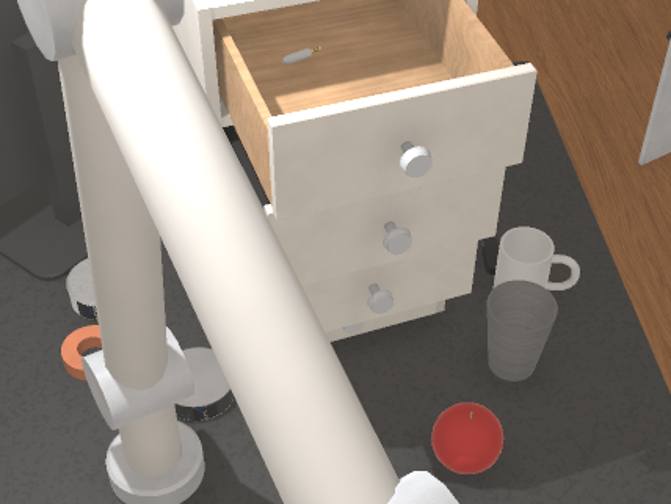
Along the optical axis, what's the offset from pixel x=355, y=134 to pixel x=543, y=294?
Answer:
0.35 m
whether pixel x=38, y=192 is farther from the viewer than the cup at x=518, y=313
Write 1 for yes and 0 for no.
Answer:
1
Find the real distance, not the image one, between the cup at x=518, y=313 and pixel x=471, y=434.
Answer:
0.20 m
Measured from the camera, is pixel x=148, y=366 farther than the mug at x=530, y=252? Write 1 for yes and 0 for no.
Answer:
0
In this photo, does pixel x=422, y=234 lie less than 2 m from the point the shot was taken from? Write 1 for yes and 0 for no.
Answer:
1
Where along the depth axis is pixel x=471, y=434, counting from the camera?
Answer:
1.16 m
